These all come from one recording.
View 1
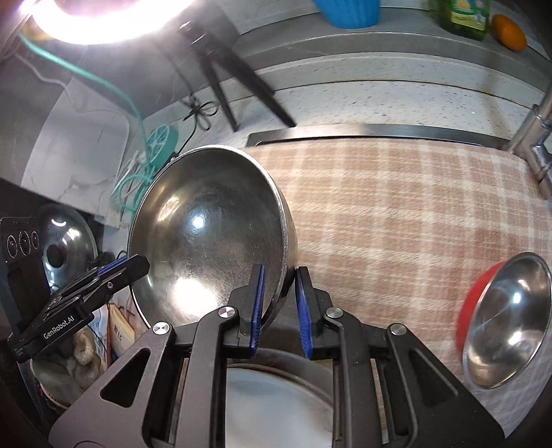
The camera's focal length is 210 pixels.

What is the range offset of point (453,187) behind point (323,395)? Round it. In this image, point (453,187) is behind point (323,395) by roughly 3 cm.
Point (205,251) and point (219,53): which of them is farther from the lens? Given point (205,251) and point (219,53), the farther one from the lens is point (219,53).
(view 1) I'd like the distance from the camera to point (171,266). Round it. The distance from the camera to point (171,266) is 16 cm.
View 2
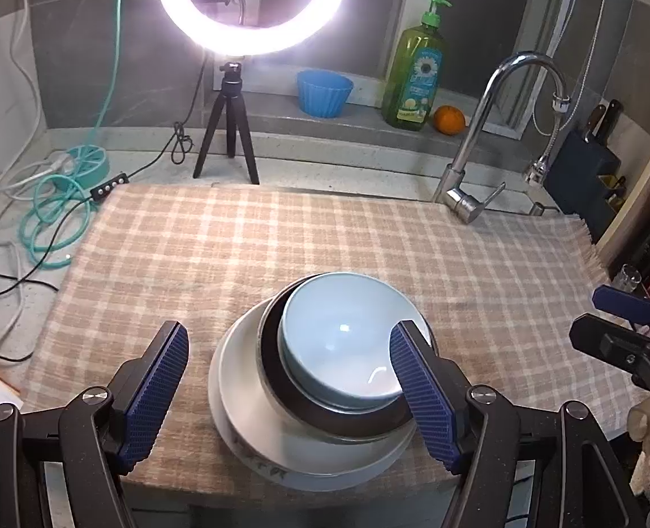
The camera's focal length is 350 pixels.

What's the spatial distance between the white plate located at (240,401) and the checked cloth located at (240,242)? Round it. Taking depth into account, the white plate located at (240,401) and the checked cloth located at (240,242) are 23 cm apart.
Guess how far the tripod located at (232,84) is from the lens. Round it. Relative to the camera, the tripod located at (232,84) sits at a depth of 45 cm.
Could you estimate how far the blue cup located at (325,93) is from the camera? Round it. The camera is separated from the blue cup located at (325,93) by 57 cm.
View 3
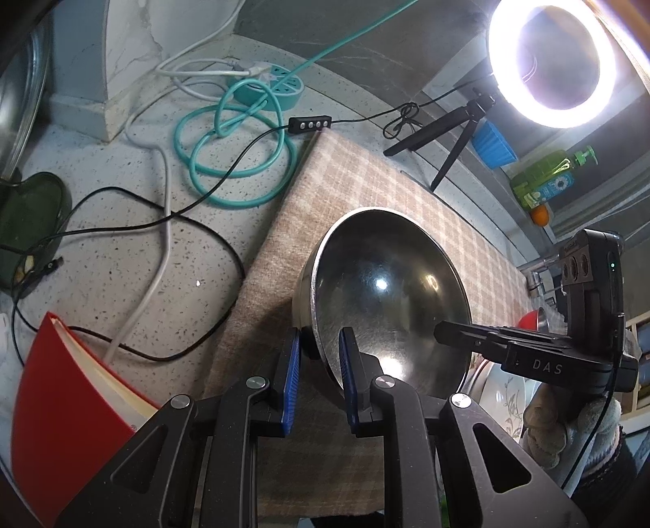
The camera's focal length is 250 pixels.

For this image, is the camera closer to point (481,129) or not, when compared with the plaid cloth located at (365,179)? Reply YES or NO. NO
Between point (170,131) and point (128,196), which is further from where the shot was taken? Of the pair point (128,196) and point (170,131), the one farther out is point (170,131).
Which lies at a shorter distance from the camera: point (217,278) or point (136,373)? Between point (217,278) and point (136,373), the one more in the foreground is point (136,373).
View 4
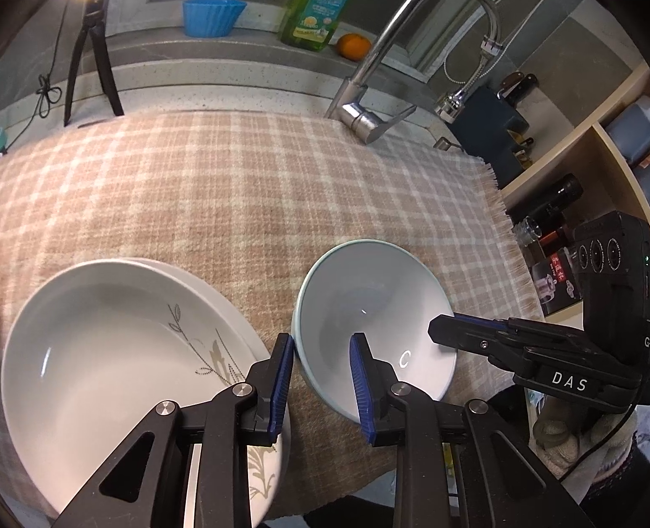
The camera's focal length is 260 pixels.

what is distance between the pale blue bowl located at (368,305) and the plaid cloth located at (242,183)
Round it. A straight line from the pale blue bowl located at (368,305) to the plaid cloth located at (242,183) would be 16 cm long.
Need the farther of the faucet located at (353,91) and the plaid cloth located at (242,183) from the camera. Between the faucet located at (353,91) and the plaid cloth located at (242,183), the one lying at greater depth is the faucet.
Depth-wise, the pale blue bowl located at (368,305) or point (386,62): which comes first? For the pale blue bowl located at (368,305) versus point (386,62), closer to the camera is the pale blue bowl located at (368,305).
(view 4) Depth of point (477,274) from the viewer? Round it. Looking through the camera, point (477,274) is about 33 cm away.
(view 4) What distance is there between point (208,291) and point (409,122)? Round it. The vector from point (208,291) to point (409,122) has a length of 61 cm.
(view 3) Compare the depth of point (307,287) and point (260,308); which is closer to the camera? Between point (307,287) and point (260,308), the lens is nearest to point (307,287).
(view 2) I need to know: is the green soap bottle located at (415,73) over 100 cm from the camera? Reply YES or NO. NO
